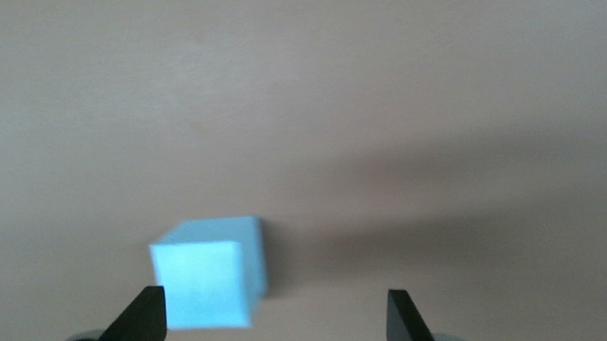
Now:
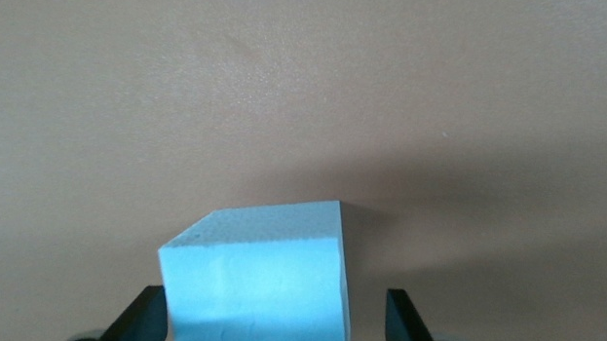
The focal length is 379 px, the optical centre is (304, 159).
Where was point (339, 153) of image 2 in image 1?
[254, 191]
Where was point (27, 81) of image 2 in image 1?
[71, 146]
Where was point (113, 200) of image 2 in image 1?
[124, 216]
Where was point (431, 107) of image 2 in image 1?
[305, 165]
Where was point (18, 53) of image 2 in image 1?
[64, 130]
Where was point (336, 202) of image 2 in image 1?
[253, 219]
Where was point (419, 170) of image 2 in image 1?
[299, 200]
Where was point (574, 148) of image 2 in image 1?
[385, 189]
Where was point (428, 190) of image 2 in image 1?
[304, 212]
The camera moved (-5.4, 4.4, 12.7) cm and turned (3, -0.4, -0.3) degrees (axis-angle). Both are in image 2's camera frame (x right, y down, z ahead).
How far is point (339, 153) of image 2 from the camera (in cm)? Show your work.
Match in image 1: (254, 191)
Lens distortion: small
Without the rotation = (254, 191) rotated by (-3, 0.4, 0.3) degrees = (256, 211)
Parallax in x = 256 − 339 = -83 px
Pixels from centre = 256 − 304 = -48 px
Depth = (focal length × move right − pixels from centre × move ahead) ÷ parallax = (379 × (-5.4) − (-48) × 12.7) ÷ (-83) = (-2046.6 − (-609.6)) ÷ (-83) = -1437 ÷ (-83) = 17.3 cm
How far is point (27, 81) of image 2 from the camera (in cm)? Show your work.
Match in image 1: (71, 146)
Lens distortion: small
Without the rotation = (71, 146) rotated by (-3, 0.4, 0.3) degrees = (75, 165)
Parallax in y = 165 − 81 = 84 px
Pixels from centre = 165 − 159 = 6 px
Depth = (focal length × move down − pixels from centre × move ahead) ÷ parallax = (379 × 4.4 − 6 × 12.7) ÷ 84 = (1667.6 − 76.2) ÷ 84 = 1591.4 ÷ 84 = 18.9 cm
